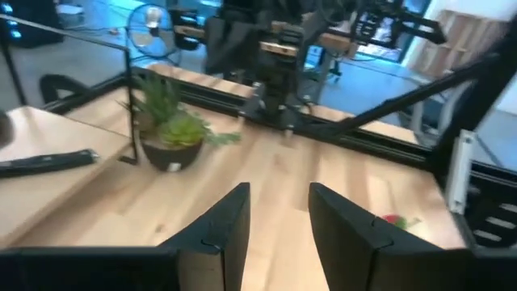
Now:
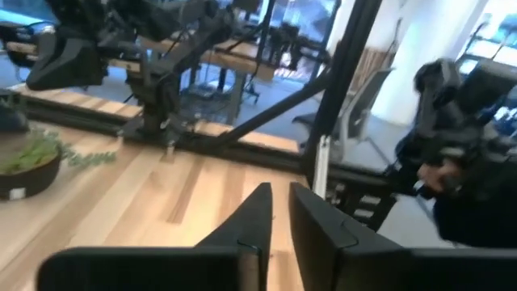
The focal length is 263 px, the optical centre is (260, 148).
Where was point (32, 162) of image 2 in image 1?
[188, 139]
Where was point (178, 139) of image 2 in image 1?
[296, 123]
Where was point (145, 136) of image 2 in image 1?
[264, 117]
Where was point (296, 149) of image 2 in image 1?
[416, 142]
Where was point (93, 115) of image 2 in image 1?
[214, 94]
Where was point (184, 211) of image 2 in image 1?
hidden
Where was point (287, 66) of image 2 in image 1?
[383, 43]
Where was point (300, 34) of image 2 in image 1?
[402, 5]
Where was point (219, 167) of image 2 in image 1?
[338, 156]
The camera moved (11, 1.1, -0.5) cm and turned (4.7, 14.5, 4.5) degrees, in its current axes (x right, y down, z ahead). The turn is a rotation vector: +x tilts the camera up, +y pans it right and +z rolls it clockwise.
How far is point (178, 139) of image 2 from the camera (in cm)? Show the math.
Same point in image 1: (296, 123)
Lens distortion: small
With the camera's turn undone = (296, 123) rotated by (-4.7, -14.5, -4.5) degrees = (228, 145)
Shift in x = 228 - 178 = 50 px
Pixels from centre = 228 - 260 = -32 px
Depth = (focal length · move right - pixels from centre · move ahead) / shift = (263 · 11 - (-32) · (-0.5)) / 50 = (2893 - 16) / 50 = 2877 / 50 = 57.5 cm
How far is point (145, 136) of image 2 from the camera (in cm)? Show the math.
Same point in image 1: (264, 117)
Lens distortion: small
With the camera's turn undone = (264, 117) rotated by (-4.7, -14.5, -4.5) degrees = (195, 141)
Shift in x = 195 - 145 = 50 px
Pixels from centre = 195 - 260 = -65 px
Depth = (focal length · move right - pixels from centre · move ahead) / shift = (263 · 11 - (-65) · (-0.5)) / 50 = (2893 - 32.5) / 50 = 2860.5 / 50 = 57.2 cm
